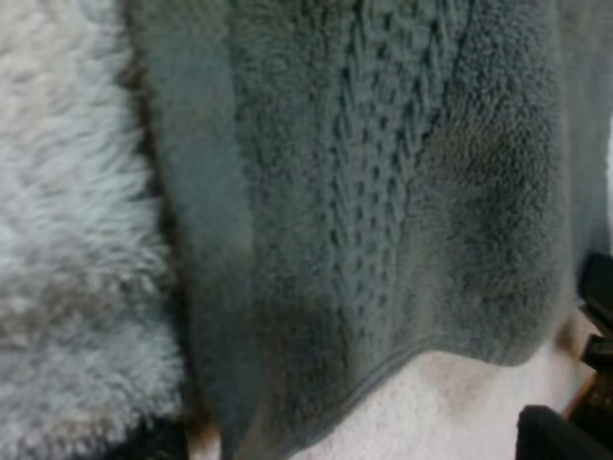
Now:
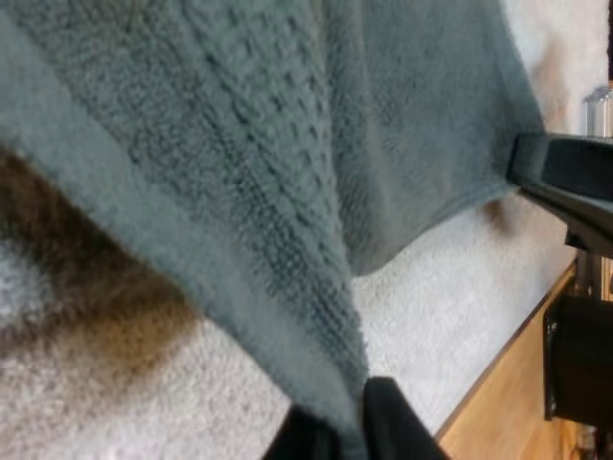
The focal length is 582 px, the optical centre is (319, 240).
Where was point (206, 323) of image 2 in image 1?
hidden
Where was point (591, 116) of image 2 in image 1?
out of view
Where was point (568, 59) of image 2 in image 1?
out of view
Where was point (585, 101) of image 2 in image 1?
out of view
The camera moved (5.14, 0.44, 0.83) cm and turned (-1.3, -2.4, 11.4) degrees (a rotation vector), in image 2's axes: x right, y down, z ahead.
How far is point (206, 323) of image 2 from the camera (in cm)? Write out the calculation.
Same point in image 1: hidden, so can't triangulate
Depth by eye ≈ 15.3 cm
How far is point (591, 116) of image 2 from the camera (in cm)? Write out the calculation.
Same point in image 1: out of view, so can't triangulate
Depth by eye ≈ 43.2 cm
